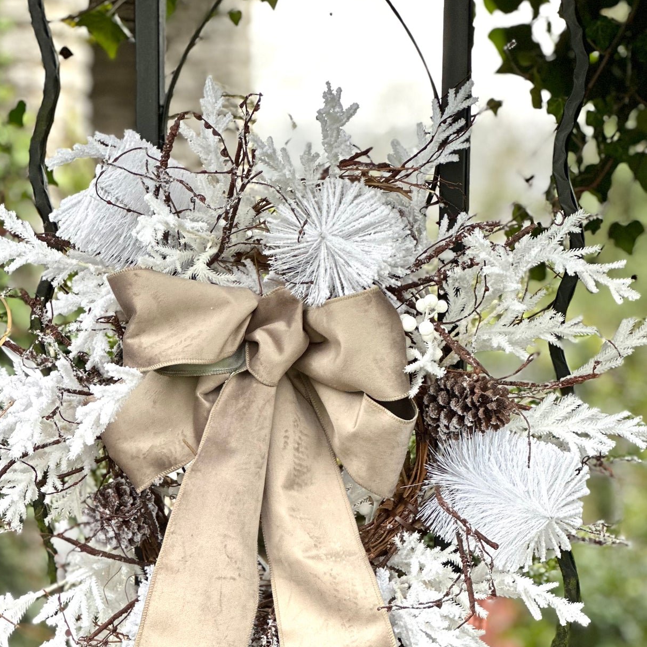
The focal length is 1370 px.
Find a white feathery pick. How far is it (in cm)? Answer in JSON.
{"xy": [508, 495], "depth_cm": 106.7}
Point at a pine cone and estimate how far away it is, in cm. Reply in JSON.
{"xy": [465, 403], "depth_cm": 107.5}
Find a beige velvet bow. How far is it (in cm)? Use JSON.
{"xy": [276, 474], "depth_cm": 108.3}
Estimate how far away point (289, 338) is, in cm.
105.6
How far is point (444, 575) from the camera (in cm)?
111.6
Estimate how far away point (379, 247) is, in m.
1.03
